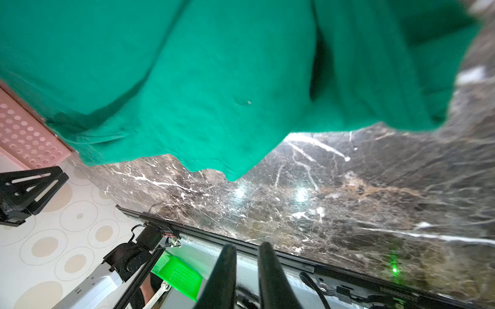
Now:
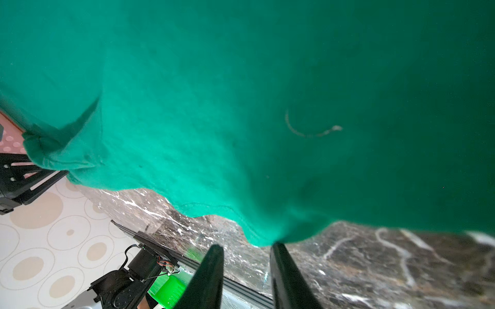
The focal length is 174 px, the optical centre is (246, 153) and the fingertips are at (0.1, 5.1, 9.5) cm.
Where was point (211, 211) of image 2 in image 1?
[206, 165]
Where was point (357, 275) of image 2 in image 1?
[294, 193]
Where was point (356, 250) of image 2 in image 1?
[288, 172]
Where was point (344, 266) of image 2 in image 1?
[286, 188]
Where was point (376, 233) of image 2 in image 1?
[293, 158]
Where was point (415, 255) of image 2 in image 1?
[311, 167]
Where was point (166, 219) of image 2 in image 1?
[172, 186]
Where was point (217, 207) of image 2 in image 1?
[209, 160]
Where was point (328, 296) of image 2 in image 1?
[286, 221]
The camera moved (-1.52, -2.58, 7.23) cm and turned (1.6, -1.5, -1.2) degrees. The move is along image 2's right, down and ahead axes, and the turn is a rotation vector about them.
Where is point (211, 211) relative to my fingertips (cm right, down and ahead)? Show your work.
Match in image 1: (206, 165)
Lens distortion: small
Without the rotation = (206, 165) rotated by (-1.6, 1.5, 1.2) degrees = (210, 169)
Parallax in y = 169 - 211 = -42 px
Pixels from centre = 169 - 153 = 16 px
Depth = (focal length * move down - pixels from centre * move ahead) / parallax = (174 * (-2.58) - 16 * 7.23) / (-42) = (-448.92 - 115.68) / (-42) = -564.6 / (-42) = 13.4 cm
Right of the camera: about -2.7 cm
Down from the camera: about 4.2 cm
From the fingertips = (right, down, depth) - fingertips = (-2.7, 4.2, 13.4) - (0.1, 5.1, 9.5) = (-2.8, -0.9, 3.9) cm
Would closing now pinch that exact spot? no
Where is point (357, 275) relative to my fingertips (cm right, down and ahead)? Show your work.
Match in image 1: (294, 193)
Lens distortion: small
Without the rotation = (294, 193) rotated by (-1.6, 1.5, 1.2) degrees = (298, 200)
Parallax in y = 200 - 275 = -75 px
Pixels from centre = 200 - 153 = 47 px
Depth = (focal length * move down - pixels from centre * move ahead) / parallax = (174 * (-2.58) - 47 * 7.23) / (-75) = (-448.92 - 339.81) / (-75) = -788.73 / (-75) = 10.5 cm
Right of the camera: about 6.8 cm
Down from the camera: about 6.9 cm
From the fingertips = (right, down, depth) - fingertips = (6.8, 6.9, 10.5) - (0.1, 5.1, 9.5) = (6.7, 1.8, 1.0) cm
Would closing now pinch that exact spot? no
